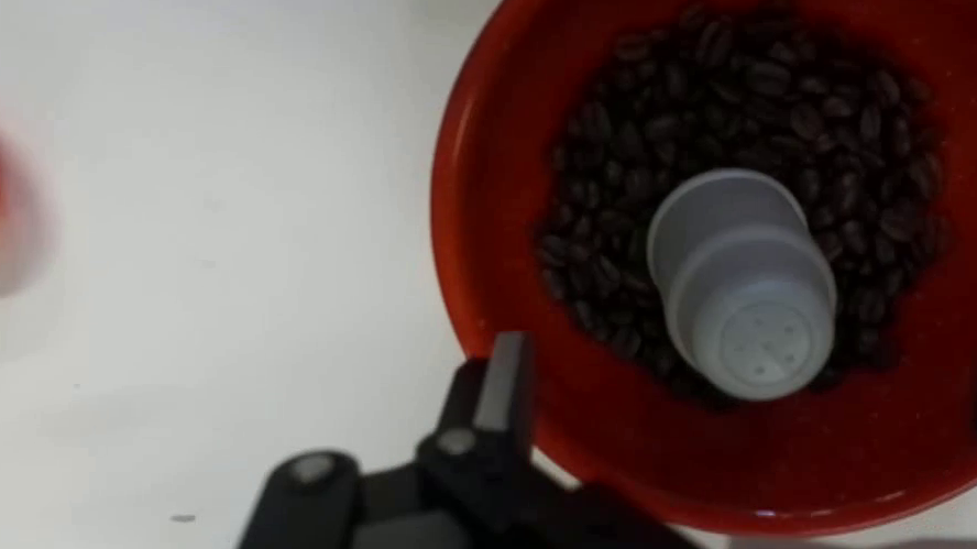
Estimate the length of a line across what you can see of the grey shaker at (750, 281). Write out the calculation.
True size: about 3.9 cm
Opposite edges: (665, 324), (819, 247)
Apparent size = sqrt((819 - 665)^2 + (324 - 247)^2) = 172 px
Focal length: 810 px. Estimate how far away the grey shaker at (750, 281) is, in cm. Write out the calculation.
Depth = focal length * true size / apparent size = 810 * 3.9 / 172 = 18.4 cm
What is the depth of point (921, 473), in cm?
20.6
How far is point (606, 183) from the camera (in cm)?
21.9
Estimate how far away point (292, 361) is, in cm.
27.4
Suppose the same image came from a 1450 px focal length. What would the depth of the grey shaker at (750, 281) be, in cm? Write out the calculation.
Depth = focal length * true size / apparent size = 1450 * 3.9 / 172 = 32.9 cm
